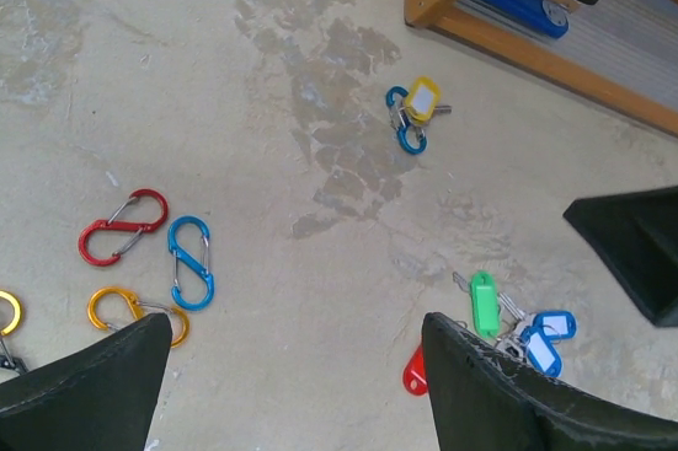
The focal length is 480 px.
With y growing downward, would a filter keeping objects whose y is greater than the y of the yellow clip at (133, 304) keep the yellow tag at (422, 97)?
Answer:
No
If this image were projected onto a thin screen and watched from in front of the screen, would the blue clip at (198, 267) appear to the right or left of the yellow tag at (422, 97)?
Answer:
Left
If the red clip at (140, 227) drifted to the left in the image and the yellow tag at (422, 97) didn't move, would the two get closer horizontally?
Answer:
No
Discarding the one that sits higher in the picture, which of the red clip at (140, 227) or the yellow tag at (422, 97) is kept?
Answer:
The red clip
